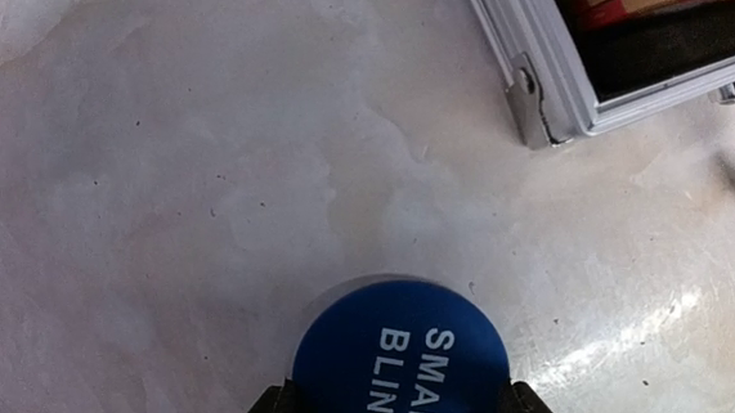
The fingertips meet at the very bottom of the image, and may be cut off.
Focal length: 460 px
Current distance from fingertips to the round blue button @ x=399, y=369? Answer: Approx. 0.4 in
